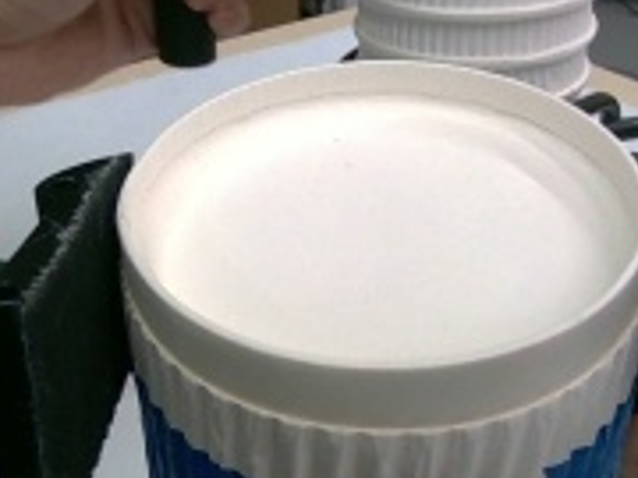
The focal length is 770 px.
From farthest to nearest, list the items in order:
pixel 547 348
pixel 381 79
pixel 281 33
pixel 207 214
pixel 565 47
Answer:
pixel 281 33 → pixel 565 47 → pixel 381 79 → pixel 207 214 → pixel 547 348

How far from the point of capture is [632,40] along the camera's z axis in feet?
7.792

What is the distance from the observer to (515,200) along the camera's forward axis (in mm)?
94

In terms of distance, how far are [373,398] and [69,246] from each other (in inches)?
1.44

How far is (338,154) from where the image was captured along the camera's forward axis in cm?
10.2

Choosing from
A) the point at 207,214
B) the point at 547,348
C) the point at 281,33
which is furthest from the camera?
the point at 281,33

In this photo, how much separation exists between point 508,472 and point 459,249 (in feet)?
0.081

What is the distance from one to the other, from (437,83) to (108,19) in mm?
204

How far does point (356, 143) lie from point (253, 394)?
0.043 metres

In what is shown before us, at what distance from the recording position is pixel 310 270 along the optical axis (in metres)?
0.084

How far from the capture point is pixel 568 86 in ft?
0.786

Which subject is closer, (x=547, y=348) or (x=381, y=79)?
(x=547, y=348)

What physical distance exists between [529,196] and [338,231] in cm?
2.4

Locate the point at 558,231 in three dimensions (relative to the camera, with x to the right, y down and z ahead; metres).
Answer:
(0.027, -0.001, 0.089)

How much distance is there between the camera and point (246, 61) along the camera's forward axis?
631 millimetres

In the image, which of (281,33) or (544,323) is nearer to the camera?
(544,323)

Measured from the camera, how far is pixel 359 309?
80mm

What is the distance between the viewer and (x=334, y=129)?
108mm

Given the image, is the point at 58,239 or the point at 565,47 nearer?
the point at 58,239

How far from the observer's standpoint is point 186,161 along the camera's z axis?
10.1cm

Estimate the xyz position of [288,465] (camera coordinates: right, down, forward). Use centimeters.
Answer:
(-0.3, 2.2, 7.5)

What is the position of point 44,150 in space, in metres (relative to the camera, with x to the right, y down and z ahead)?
(-0.184, -0.059, 0.515)

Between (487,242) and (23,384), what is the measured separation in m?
0.051
